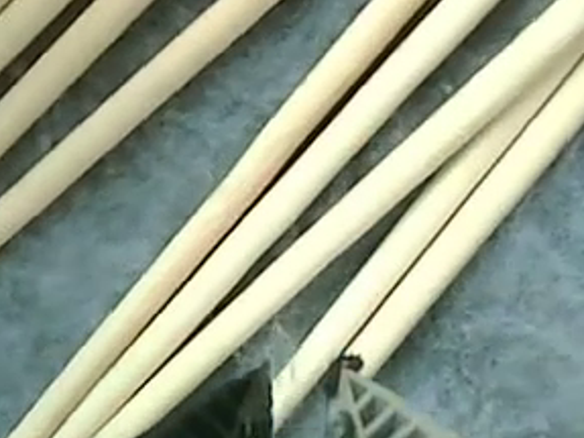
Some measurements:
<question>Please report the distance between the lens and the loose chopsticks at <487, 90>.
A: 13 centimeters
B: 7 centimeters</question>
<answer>A: 13 centimeters</answer>
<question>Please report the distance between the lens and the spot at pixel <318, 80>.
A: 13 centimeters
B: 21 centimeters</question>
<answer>A: 13 centimeters</answer>
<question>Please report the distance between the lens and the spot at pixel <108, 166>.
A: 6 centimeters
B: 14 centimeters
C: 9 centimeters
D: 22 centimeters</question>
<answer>B: 14 centimeters</answer>
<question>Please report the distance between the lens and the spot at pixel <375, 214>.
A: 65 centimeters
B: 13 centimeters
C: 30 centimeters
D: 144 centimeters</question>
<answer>B: 13 centimeters</answer>
